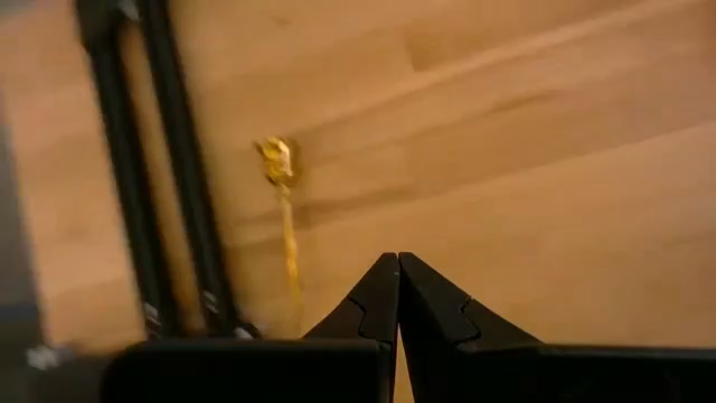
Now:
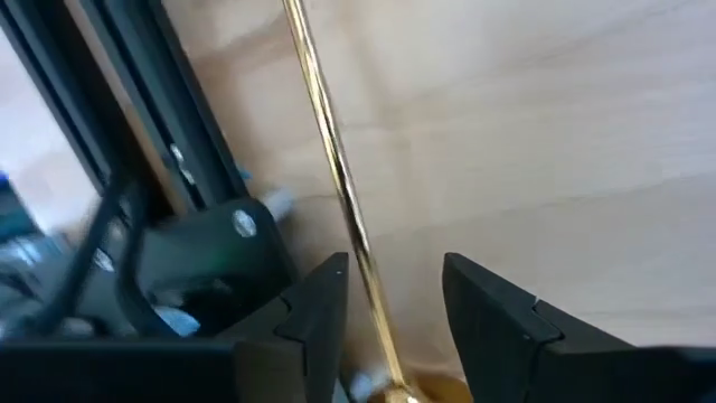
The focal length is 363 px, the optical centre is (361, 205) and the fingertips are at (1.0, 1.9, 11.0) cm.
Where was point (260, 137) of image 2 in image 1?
[256, 291]
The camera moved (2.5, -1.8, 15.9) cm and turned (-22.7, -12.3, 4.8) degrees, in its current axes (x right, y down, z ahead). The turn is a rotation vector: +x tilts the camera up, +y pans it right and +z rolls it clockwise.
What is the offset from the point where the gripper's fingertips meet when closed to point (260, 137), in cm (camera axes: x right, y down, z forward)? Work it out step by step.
Match in image 1: (256, 291)
Lens distortion: small
Without the rotation = (256, 291) rotated by (22.7, 12.3, -4.8) degrees = (340, 149)
Parallax in x = 340 - 260 = 80 px
Pixels from centre = 340 - 361 = -21 px
Depth = (focal length * move right - pixels from centre * move ahead) / parallax = (363 * 2.5 - (-21) * 15.9) / 80 = (907.5 - (-333.9)) / 80 = 1241.4 / 80 = 15.5 cm
Right of the camera = (x - centre x) * depth / focal length = (260 - 361) * 15.5 / 363 = -4.3 cm
Down from the camera = (y - centre y) * depth / focal length = (137 - 205) * 15.5 / 363 = -2.9 cm
From the fingertips = (right, down, depth) - fingertips = (-4.3, -2.9, 15.5) - (1.0, 1.9, 11.0) = (-5.3, -4.8, 4.5) cm
Would the fingertips close on that exact spot? no
